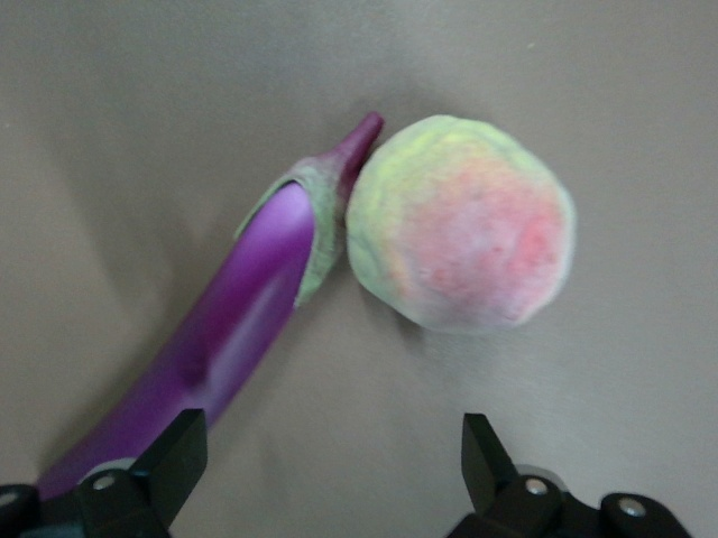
Q: Give the pixel coordinates of a glossy purple eggplant.
A: (224, 337)
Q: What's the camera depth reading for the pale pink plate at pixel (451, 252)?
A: No pale pink plate visible.
